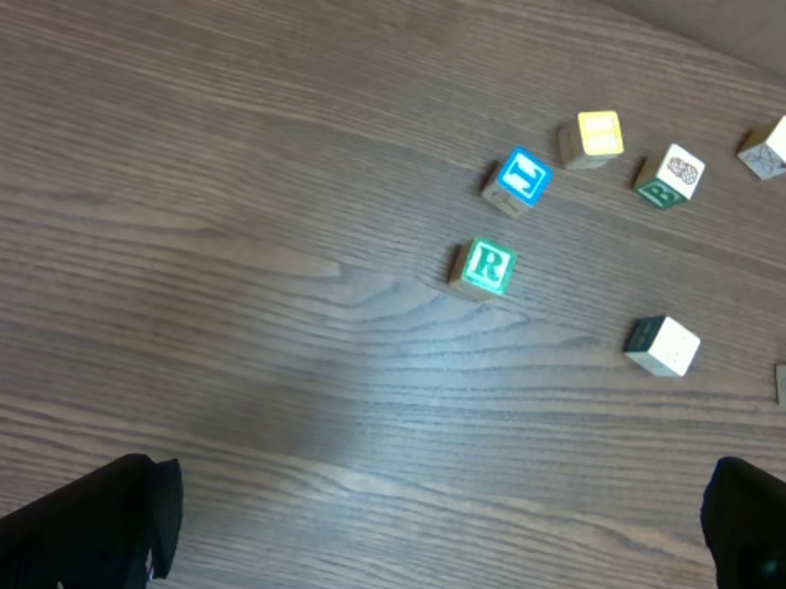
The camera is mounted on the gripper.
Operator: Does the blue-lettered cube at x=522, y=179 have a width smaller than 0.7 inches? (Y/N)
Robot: N.
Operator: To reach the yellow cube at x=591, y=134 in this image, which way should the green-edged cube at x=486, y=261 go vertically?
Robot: up
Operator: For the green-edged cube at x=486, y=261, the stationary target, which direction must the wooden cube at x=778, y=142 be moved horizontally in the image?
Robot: left
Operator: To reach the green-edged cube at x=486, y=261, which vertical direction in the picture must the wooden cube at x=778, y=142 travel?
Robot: down
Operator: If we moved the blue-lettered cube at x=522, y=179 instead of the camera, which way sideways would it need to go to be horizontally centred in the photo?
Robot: left
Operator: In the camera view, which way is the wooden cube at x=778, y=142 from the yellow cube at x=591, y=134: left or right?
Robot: right
